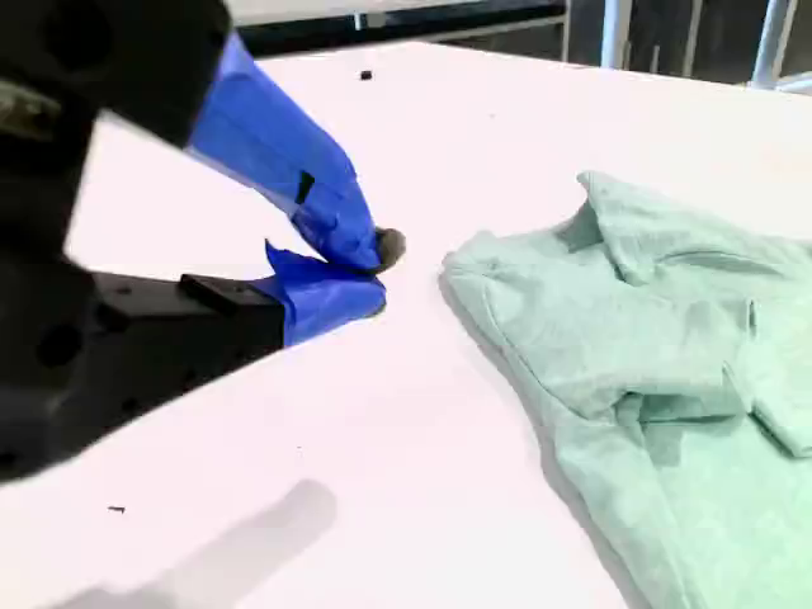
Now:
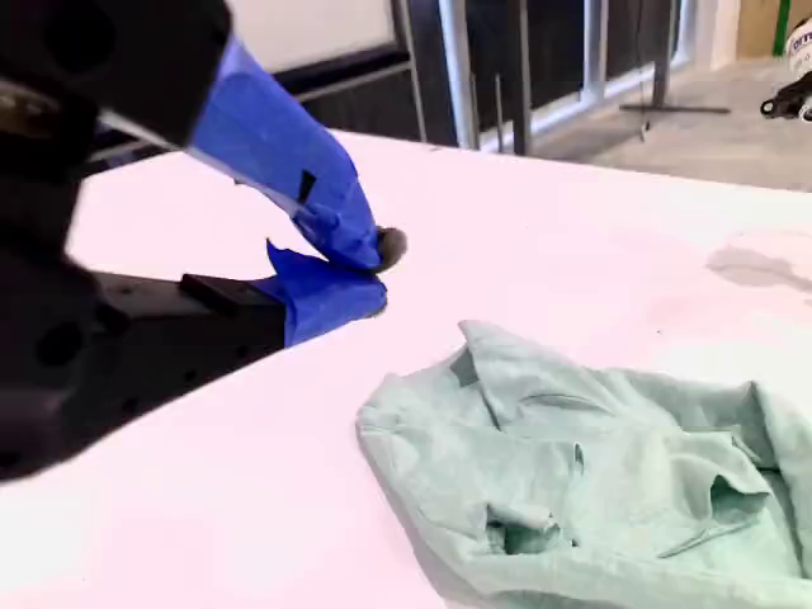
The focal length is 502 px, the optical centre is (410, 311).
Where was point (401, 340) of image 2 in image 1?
[502, 203]
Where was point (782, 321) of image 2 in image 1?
out of view
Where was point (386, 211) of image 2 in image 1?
[509, 107]
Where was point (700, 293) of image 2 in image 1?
out of view
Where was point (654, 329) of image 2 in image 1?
out of view
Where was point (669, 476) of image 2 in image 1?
out of view
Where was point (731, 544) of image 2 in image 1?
out of view
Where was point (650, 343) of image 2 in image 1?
out of view
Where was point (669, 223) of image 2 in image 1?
out of view
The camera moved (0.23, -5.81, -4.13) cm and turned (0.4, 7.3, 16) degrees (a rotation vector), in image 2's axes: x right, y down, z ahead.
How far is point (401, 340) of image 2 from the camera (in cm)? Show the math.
Same point in image 1: (502, 203)
Lens distortion: small
With the camera's turn undone = (502, 203) rotated by (-0.4, -7.3, -16) degrees = (406, 196)
Parallax in y = 196 - 340 = -144 px
Pixels from centre = 196 - 311 = -115 px
Depth = (focal length · move down - pixels from centre · move ahead) / parallax = (502 · (-5.81) - (-115) · (-4.13)) / (-144) = (-2916.62 - 474.95) / (-144) = -3391.57 / (-144) = 23.6 cm
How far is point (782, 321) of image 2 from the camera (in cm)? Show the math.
Same point in image 1: out of view, so can't triangulate
Depth ≈ 18.7 cm
